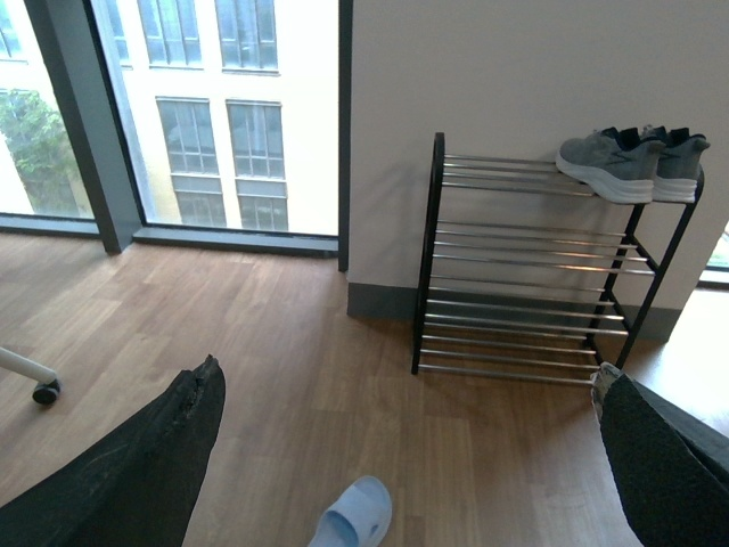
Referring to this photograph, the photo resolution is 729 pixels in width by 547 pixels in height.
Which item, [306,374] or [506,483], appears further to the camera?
[306,374]

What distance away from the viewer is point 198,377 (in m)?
0.088

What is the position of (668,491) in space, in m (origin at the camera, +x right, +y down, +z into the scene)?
(0.052, 0.036, 0.077)

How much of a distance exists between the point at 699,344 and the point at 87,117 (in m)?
1.860

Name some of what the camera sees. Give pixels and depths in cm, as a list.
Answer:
- black caster [44, 391]: 99.0 cm

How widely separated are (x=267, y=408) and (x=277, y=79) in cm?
97.5

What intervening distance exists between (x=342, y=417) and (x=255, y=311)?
1.483 feet

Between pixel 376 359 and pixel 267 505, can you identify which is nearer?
pixel 267 505

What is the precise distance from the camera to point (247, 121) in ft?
4.811

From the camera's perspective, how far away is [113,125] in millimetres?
1491

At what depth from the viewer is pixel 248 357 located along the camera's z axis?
1.127 m

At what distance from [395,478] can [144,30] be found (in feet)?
4.704

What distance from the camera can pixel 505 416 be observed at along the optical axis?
968 millimetres

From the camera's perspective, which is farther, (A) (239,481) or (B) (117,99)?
(B) (117,99)

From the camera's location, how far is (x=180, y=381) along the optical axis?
0.087 meters

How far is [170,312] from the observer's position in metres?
1.269

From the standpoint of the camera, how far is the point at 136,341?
1171 millimetres

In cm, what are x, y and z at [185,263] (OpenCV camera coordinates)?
(-58.9, -5.3, 149.8)
